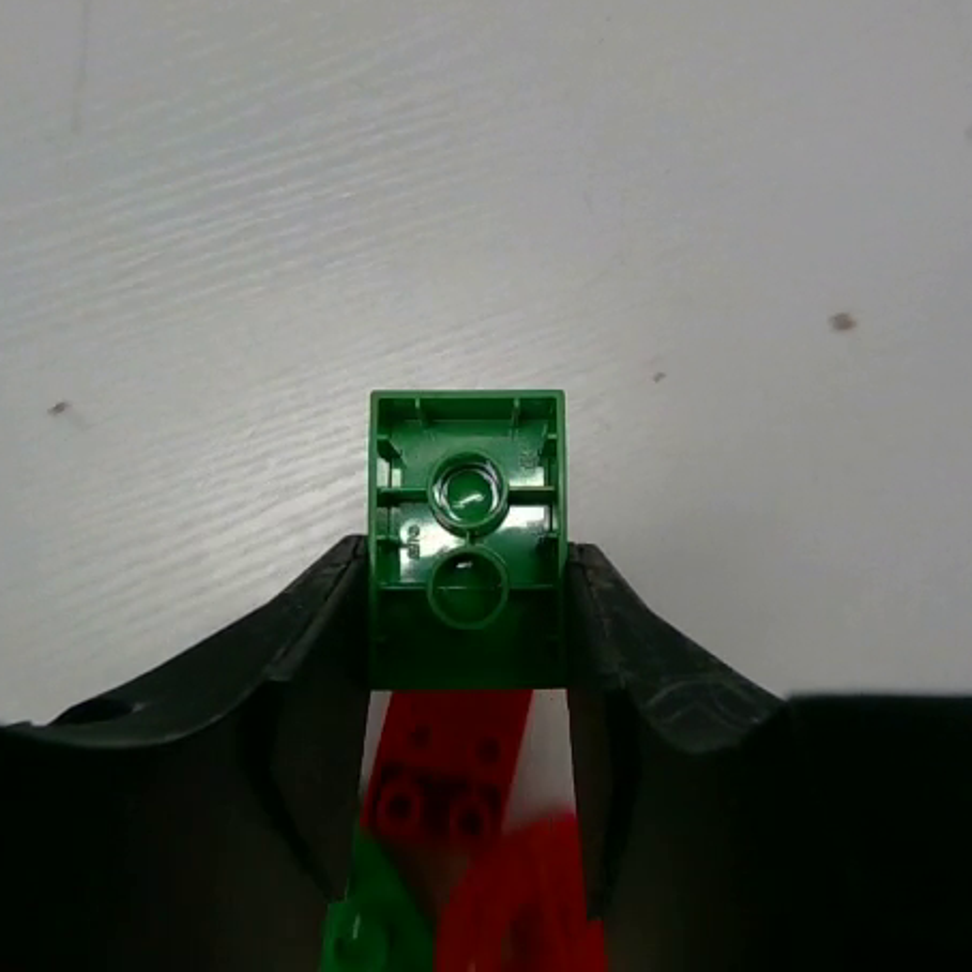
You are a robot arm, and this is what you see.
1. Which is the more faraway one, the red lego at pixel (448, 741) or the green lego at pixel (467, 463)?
I think the red lego.
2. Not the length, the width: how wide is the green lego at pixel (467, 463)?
About 0.033 m, judging by the image.
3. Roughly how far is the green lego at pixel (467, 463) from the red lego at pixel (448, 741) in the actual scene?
Just about 0.084 m.
